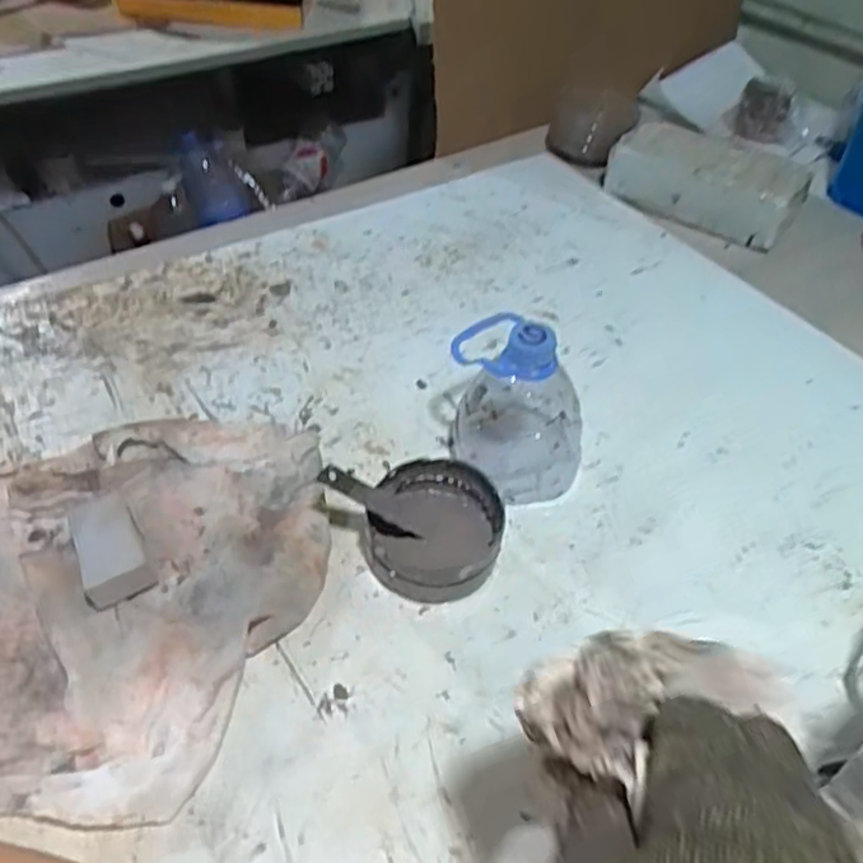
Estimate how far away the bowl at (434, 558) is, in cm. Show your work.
Edges: (435, 458), (435, 604)
Real span ≈ 9.8 cm
Apparent span = 604 - 458 = 146 px
Focal length ≈ 770 px
Depth = focal length * real span / apparent span = 770 * 9.8 / 146 = 51.7 cm
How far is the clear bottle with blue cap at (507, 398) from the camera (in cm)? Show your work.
Edges: (512, 312), (512, 504)
Real span ≈ 13.7 cm
Apparent span = 504 - 312 = 192 px
Depth = focal length * real span / apparent span = 770 * 13.7 / 192 = 54.9 cm
